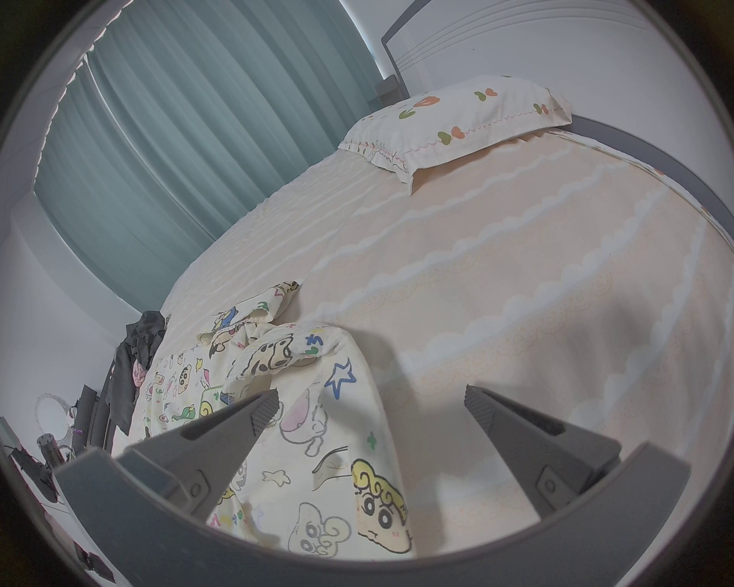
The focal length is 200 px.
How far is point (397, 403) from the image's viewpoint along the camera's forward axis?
0.112m

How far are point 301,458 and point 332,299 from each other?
0.137 m

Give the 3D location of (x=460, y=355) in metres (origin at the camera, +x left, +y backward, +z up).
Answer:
(-0.058, -0.113, -0.038)

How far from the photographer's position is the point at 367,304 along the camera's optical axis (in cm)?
17.1

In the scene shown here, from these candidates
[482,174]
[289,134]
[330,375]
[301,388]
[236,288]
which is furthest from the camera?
[289,134]

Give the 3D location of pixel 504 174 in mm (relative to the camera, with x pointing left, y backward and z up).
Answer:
(-179, -201, 156)

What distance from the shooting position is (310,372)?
5.71 inches

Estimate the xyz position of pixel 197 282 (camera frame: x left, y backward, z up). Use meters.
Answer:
(0.673, -0.629, 0.043)

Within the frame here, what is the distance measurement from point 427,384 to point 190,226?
1911mm

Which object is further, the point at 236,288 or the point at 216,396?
the point at 236,288

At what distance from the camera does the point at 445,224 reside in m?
0.191

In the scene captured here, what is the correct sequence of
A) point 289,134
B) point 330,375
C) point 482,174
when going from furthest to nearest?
point 289,134 → point 482,174 → point 330,375

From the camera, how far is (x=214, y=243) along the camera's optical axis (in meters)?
1.027

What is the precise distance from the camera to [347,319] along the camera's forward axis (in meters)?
0.171

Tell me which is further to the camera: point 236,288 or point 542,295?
point 236,288

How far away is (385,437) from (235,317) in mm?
199

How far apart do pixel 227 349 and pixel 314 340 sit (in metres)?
0.144

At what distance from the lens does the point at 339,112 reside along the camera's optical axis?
1.006 m

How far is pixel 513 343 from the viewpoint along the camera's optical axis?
0.101 m

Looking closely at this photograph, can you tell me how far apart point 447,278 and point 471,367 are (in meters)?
0.073

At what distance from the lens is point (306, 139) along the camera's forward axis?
3.462 feet

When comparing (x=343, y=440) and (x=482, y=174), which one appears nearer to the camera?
(x=343, y=440)

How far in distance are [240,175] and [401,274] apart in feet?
4.965
